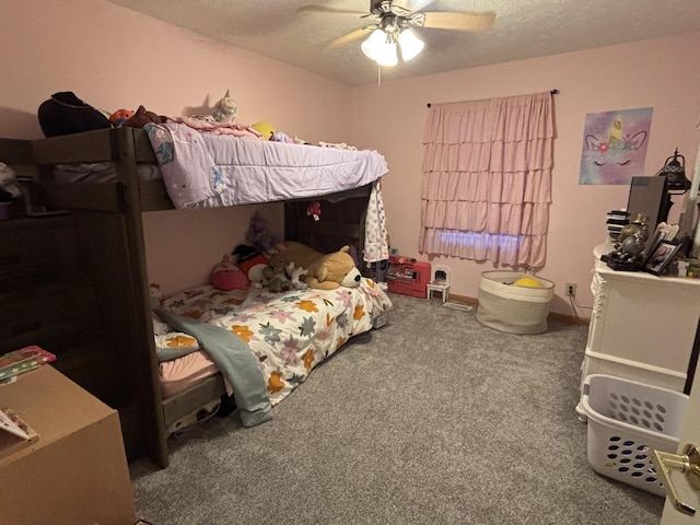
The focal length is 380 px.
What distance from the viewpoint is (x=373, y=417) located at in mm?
2018

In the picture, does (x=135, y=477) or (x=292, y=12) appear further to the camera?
(x=292, y=12)

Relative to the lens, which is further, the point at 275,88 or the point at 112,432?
the point at 275,88

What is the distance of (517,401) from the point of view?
2160mm

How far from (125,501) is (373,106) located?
152 inches

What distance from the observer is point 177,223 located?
2.71 m

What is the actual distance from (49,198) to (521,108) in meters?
3.40

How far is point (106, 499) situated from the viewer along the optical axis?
1.11m

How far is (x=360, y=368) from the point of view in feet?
8.30

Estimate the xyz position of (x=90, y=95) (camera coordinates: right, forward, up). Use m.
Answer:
(-1.46, 2.13, 0.94)

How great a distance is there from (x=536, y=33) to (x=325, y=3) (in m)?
1.48

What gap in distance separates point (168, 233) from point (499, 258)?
283 cm

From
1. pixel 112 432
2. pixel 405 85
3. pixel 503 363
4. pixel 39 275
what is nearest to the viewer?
pixel 112 432

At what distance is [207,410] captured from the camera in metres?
1.91

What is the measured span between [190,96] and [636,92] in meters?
3.25

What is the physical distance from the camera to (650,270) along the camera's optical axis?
1.72m

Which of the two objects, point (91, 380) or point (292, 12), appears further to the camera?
point (292, 12)

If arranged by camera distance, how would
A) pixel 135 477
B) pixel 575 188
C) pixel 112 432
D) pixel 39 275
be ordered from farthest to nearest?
1. pixel 575 188
2. pixel 39 275
3. pixel 135 477
4. pixel 112 432

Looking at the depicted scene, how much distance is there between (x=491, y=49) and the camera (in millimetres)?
2910

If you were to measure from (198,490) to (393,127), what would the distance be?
3.53 meters

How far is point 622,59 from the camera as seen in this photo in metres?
2.82

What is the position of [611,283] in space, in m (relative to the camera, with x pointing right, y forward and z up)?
(1.24, 1.79, -0.10)

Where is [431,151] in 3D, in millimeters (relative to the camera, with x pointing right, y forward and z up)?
(803, 3725, 1094)
